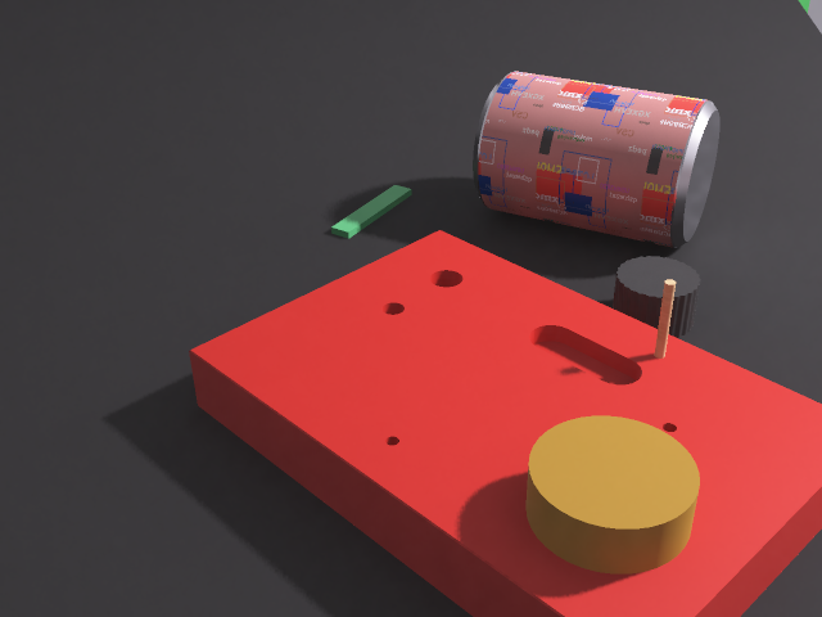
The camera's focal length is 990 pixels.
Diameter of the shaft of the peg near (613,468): 5 centimetres
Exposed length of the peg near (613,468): 2 centimetres
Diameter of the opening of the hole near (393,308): 1 centimetre
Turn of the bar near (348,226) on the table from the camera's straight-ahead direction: 33 deg
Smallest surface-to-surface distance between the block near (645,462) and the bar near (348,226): 6 centimetres
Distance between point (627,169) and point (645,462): 21 centimetres
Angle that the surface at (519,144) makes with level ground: 66 deg
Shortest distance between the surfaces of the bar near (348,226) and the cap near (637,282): 15 centimetres
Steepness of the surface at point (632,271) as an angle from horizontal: 0 deg
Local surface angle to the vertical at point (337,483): 0 deg
